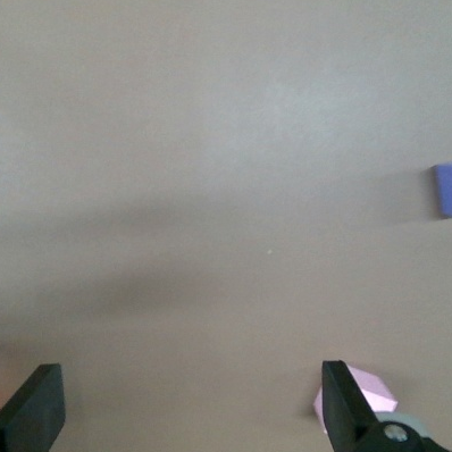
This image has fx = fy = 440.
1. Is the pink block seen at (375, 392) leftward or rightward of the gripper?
Right.
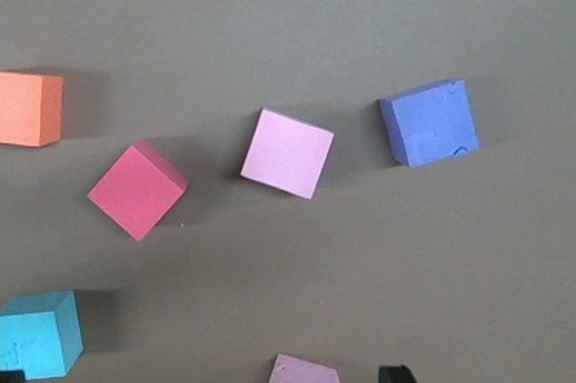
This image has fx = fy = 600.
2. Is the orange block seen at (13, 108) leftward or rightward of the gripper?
Left.
